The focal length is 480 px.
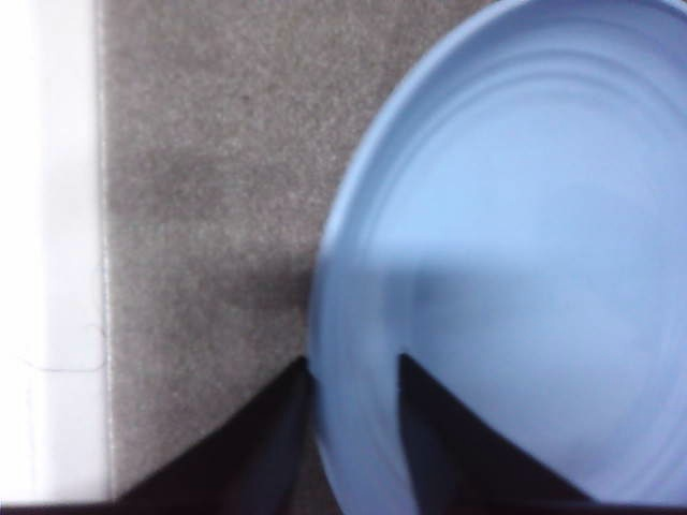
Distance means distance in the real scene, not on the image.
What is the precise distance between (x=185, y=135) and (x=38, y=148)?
0.04 m

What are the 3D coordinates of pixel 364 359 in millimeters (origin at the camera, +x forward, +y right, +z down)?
(126, 3, 27)

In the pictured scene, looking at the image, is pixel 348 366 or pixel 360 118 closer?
pixel 348 366

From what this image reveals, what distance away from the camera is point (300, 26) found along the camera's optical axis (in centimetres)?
14.1

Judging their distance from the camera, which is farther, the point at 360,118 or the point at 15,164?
the point at 360,118

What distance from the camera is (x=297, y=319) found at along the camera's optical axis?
149 millimetres

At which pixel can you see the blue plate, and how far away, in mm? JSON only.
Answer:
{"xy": [515, 215], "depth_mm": 136}

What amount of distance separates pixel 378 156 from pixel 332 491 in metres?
0.10

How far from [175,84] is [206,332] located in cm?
7.0

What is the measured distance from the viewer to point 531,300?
0.14 metres

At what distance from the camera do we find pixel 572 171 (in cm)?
13.9

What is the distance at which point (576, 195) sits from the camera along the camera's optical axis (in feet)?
0.46

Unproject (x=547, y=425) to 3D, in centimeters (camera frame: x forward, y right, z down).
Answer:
(14.1, 5.7, 4.9)

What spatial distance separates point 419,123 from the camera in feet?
0.43

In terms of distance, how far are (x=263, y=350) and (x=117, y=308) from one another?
42 mm

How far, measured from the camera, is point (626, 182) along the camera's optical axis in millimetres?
144

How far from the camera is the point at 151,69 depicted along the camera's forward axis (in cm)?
13.1
